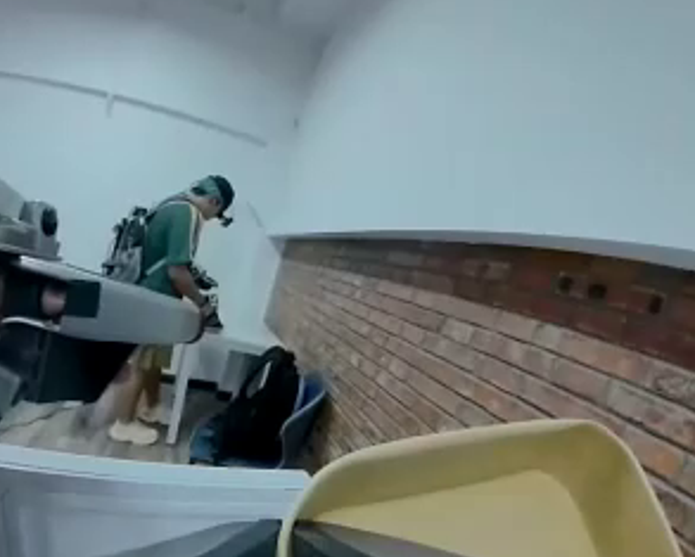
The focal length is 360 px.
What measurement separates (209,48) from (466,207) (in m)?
2.65

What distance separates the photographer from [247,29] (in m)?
2.59

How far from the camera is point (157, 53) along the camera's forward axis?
7.728 ft

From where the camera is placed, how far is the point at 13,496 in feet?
0.64

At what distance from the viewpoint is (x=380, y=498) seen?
0.375 feet

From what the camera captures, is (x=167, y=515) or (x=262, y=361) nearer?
(x=167, y=515)

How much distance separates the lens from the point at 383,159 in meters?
1.33

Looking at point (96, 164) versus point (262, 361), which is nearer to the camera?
point (262, 361)

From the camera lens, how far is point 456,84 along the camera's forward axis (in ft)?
3.38

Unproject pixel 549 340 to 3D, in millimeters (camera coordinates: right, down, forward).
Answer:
(429, 118, 715)

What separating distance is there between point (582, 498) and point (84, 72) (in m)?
3.33

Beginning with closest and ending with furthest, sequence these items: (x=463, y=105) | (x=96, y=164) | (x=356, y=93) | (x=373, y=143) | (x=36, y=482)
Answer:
(x=36, y=482) < (x=463, y=105) < (x=373, y=143) < (x=356, y=93) < (x=96, y=164)

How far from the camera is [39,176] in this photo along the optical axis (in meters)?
2.13

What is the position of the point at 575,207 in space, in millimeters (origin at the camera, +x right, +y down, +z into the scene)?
(399, -134, 598)

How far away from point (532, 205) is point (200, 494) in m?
0.73

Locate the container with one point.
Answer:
(494, 506)

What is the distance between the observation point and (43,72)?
2027mm

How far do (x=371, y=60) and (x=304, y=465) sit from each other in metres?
1.99
